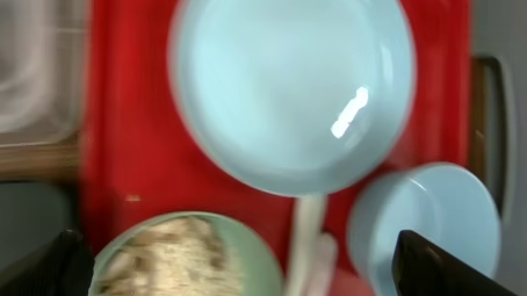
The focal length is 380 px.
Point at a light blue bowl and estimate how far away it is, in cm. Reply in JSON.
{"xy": [432, 199], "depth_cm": 31.8}
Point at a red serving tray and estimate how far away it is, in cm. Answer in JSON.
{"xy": [151, 175], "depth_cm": 25.1}
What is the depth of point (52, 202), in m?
0.23
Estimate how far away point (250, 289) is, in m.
0.26
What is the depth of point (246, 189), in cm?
27.1
